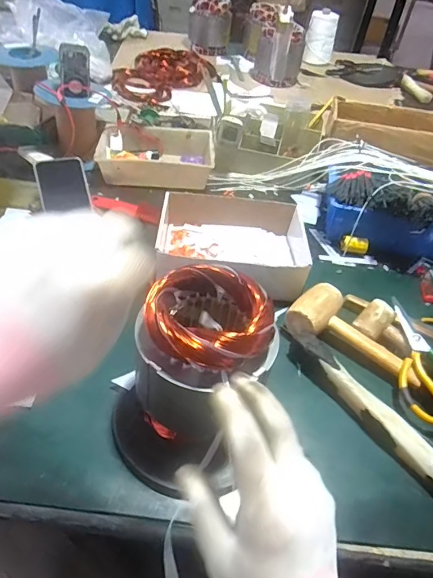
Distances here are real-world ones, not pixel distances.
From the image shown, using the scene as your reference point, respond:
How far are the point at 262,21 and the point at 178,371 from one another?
1525 mm

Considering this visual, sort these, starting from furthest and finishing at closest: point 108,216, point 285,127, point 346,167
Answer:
point 285,127 > point 346,167 > point 108,216

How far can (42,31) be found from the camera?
1225mm

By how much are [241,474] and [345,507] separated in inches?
11.72

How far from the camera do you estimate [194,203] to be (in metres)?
0.786

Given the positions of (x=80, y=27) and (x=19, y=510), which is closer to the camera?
(x=19, y=510)

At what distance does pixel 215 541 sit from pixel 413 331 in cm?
47.3

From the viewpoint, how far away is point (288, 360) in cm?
61.1

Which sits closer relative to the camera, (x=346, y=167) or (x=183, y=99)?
(x=346, y=167)

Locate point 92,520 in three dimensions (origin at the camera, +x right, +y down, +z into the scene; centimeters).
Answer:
(-13.0, 24.2, 44.3)

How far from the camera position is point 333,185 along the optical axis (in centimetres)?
84.6

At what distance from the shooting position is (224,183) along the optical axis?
95.8 cm

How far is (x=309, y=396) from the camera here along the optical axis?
1.873 ft

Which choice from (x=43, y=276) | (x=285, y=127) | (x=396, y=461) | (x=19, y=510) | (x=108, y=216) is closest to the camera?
(x=43, y=276)

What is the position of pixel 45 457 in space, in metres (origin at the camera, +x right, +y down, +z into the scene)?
(-0.193, 0.190, 0.478)

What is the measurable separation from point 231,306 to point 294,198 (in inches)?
21.47

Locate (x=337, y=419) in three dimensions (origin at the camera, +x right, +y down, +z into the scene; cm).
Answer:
(15.8, 17.0, 55.2)

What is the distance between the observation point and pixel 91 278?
224 mm

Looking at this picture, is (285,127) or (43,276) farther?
(285,127)

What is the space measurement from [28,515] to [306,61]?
1.731 metres

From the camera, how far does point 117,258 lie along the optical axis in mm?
237

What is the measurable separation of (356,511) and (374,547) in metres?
0.037

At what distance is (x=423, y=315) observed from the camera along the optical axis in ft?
2.329
